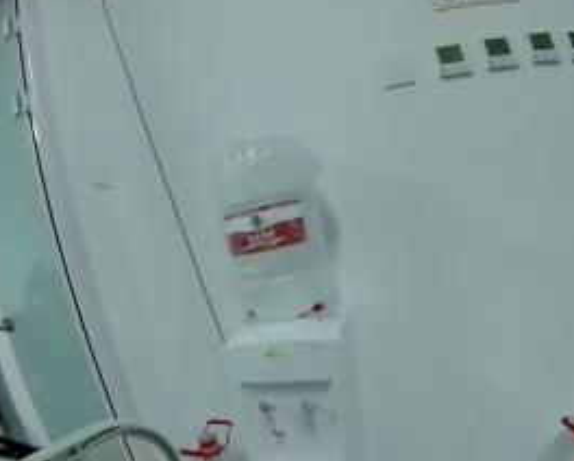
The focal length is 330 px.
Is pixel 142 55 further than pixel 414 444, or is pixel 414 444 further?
pixel 142 55

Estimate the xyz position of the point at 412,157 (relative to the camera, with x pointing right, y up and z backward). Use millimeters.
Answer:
(319, 194, -852)

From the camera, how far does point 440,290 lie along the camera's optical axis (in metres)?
0.844

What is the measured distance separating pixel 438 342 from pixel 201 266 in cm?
74.8

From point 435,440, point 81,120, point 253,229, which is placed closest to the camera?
point 253,229

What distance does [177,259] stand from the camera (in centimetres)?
104.1

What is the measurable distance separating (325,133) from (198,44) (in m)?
0.495

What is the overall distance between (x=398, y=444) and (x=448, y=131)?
36.55 inches

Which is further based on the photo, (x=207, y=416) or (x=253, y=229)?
(x=207, y=416)

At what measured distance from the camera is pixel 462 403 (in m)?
0.828

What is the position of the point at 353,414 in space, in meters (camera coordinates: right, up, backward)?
(0.192, -0.488, -0.793)

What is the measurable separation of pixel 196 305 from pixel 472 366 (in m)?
0.870

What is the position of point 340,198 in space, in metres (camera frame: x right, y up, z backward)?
(0.144, 0.087, -0.911)

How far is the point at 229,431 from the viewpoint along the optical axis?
875 mm

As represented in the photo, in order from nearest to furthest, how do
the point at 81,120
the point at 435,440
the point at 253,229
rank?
the point at 253,229
the point at 435,440
the point at 81,120

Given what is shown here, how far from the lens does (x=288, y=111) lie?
0.934 m

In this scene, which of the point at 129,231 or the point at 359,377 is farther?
the point at 129,231

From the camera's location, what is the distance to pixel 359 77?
875 mm

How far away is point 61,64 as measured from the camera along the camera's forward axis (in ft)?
3.167

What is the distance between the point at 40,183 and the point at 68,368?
2.071ft

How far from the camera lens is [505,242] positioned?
793 millimetres

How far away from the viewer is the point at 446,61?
0.813 meters

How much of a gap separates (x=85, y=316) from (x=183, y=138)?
2.073ft
